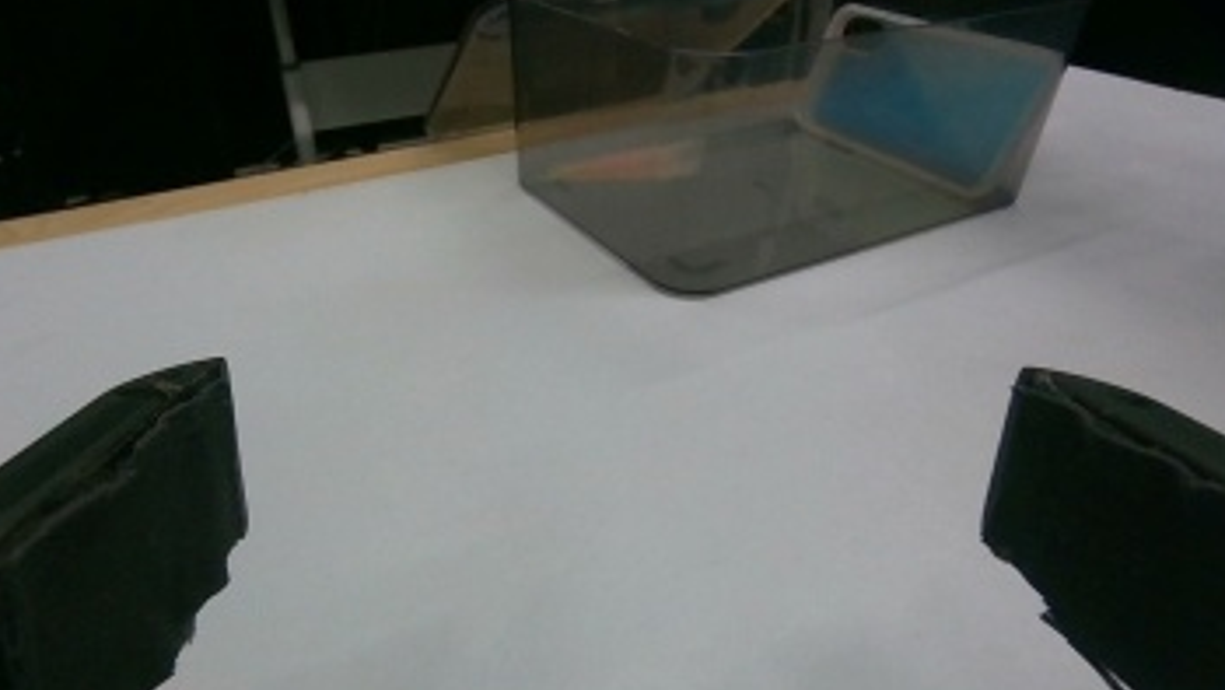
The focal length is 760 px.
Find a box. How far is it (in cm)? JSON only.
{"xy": [782, 110], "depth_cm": 28.5}
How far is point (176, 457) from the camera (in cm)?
7.4
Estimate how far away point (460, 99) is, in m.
0.471
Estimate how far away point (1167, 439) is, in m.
0.071
